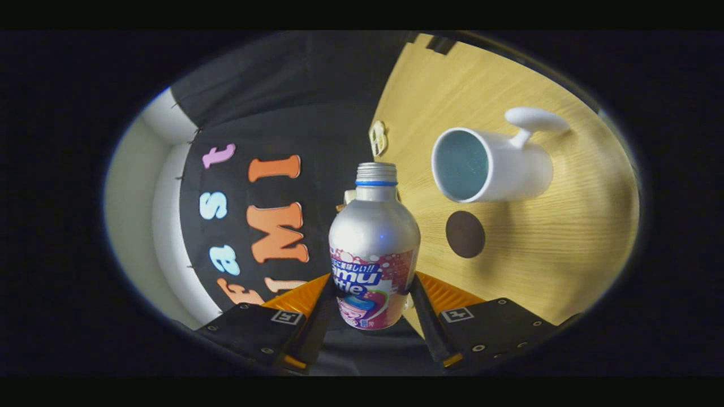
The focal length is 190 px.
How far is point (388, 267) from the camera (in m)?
0.104
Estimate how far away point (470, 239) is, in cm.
23.4
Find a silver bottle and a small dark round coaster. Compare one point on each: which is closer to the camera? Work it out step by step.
Silver bottle: pixel (373, 249), depth: about 10.1 cm
Small dark round coaster: pixel (465, 234), depth: about 24.6 cm
Comparison: 10.1 < 24.6
Answer: silver bottle
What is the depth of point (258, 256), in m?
0.732
